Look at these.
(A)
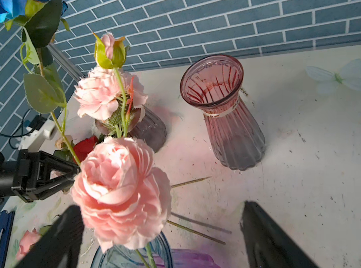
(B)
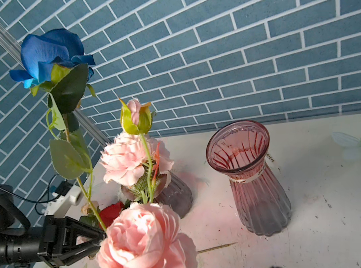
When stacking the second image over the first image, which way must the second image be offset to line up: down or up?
up

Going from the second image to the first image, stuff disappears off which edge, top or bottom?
top

